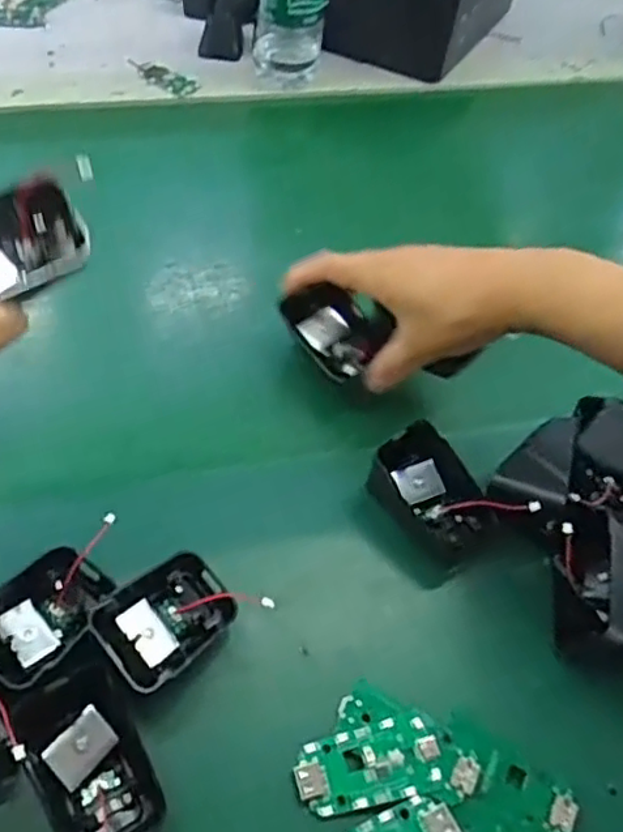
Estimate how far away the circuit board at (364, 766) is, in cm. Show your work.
Edges: (293, 780), (457, 748)
Physical span ≈ 7.5 cm
Span in pixels = √((457 − 293)² + (780 − 748)²) = 167 px
Focal length ≈ 730 px
Depth = focal length × physical span ÷ span in pixels = 730 × 7.5 ÷ 167 = 32.8 cm
